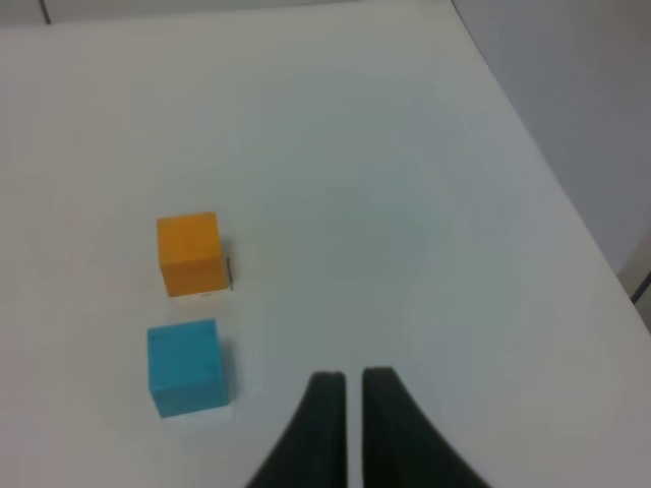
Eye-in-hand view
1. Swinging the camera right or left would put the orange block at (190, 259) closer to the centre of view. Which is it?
left
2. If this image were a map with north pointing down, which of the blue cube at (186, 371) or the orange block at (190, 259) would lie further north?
the blue cube
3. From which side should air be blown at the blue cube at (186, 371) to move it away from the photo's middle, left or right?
right
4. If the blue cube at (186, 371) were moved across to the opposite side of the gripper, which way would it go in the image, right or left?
right
